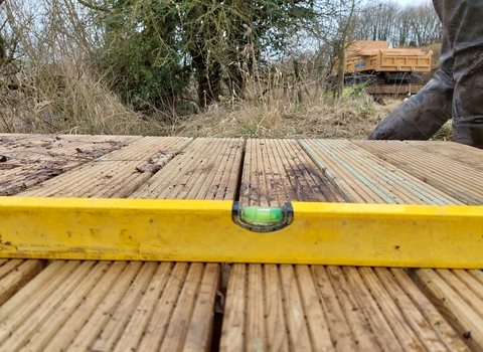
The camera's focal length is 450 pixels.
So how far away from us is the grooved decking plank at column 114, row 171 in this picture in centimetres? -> approx. 75.2 centimetres
